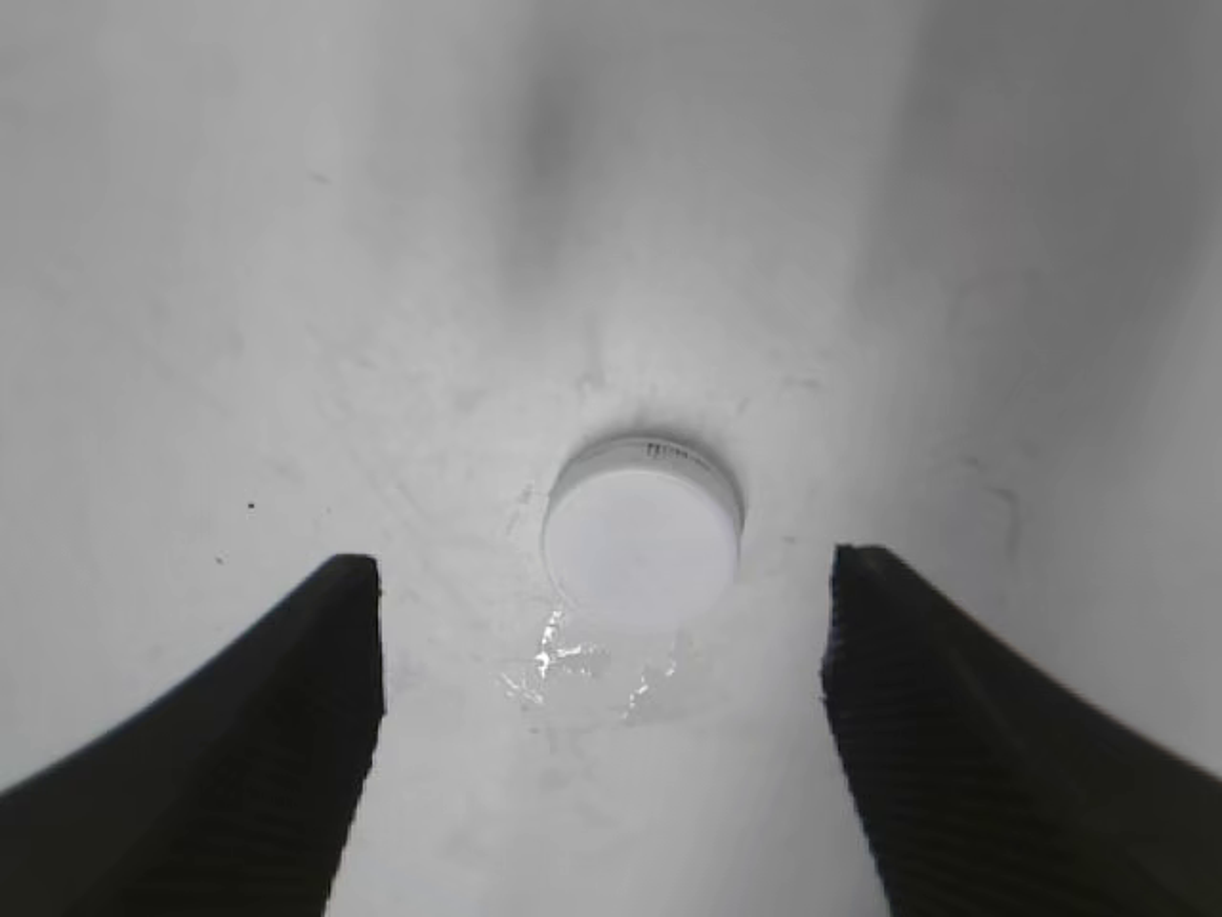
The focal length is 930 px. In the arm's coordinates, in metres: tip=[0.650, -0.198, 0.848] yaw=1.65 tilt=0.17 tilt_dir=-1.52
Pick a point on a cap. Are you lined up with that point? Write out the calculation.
Cap: at (602, 566)
Going straight down, the gripper lands at: (658, 417)
Error right in the image: about -0.009 m
Error up in the image: about -0.027 m
Image right, in the arm's axes = (cos(yaw), sin(yaw)) = (cos(1.65), sin(1.65)) = (-0.079, 0.997)
Image up, in the arm's axes = (-sin(yaw), cos(yaw)) = (-0.997, -0.079)
Move = error right * image right + error up * image up = -0.009 * (-0.079, 0.997) + (-0.027) * (-0.997, -0.079) = (0.028, -0.007) m
Goal = tip + move = (0.650, -0.198) + (0.028, -0.007) = (0.678, -0.205) m
Length of the move = sqrt(0.028^2 + (-0.007)^2) = 0.029 m
Lined up (within 0.02 m)? 0.029 >= 0.02, so no
